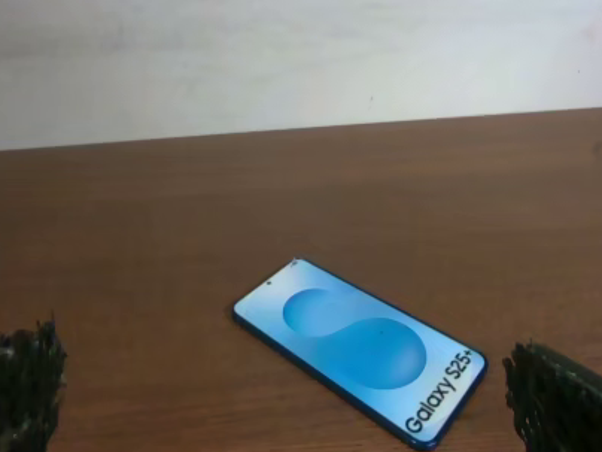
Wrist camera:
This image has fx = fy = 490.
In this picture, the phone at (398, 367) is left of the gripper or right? In the photo, the phone at (398, 367) is found to the right of the gripper.
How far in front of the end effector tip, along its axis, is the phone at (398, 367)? To be level with the phone at (398, 367), the gripper must still advance 0.145 m.
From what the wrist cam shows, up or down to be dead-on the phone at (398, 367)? Seen from the hand camera, aiming at the phone at (398, 367) calls for a shift down.
